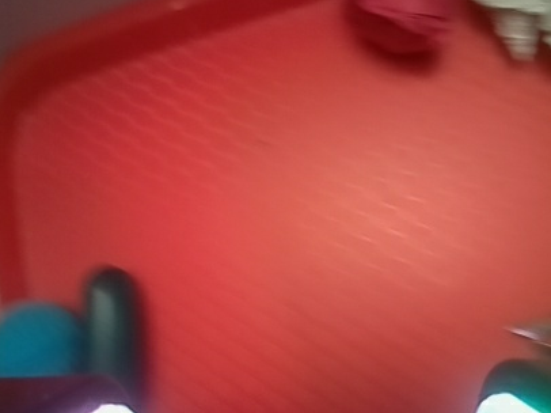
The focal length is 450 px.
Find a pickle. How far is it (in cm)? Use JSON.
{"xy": [114, 319], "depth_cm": 18.8}
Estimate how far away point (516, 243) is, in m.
0.185
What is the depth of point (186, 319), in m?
0.204
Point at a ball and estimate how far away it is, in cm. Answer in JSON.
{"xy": [30, 340], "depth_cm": 18.1}
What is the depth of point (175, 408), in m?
0.201
